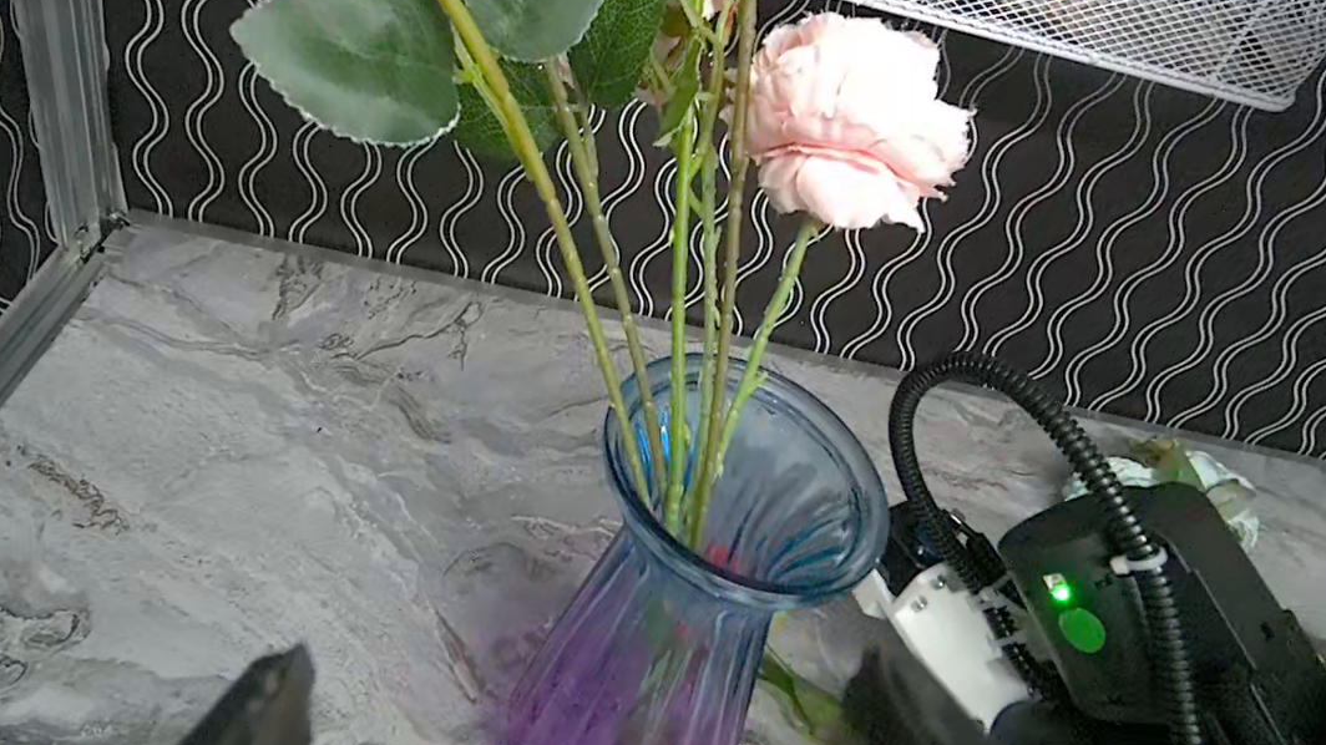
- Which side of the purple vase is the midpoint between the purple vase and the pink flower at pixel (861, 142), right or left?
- Right.
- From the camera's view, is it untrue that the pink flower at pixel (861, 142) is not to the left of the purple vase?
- No.
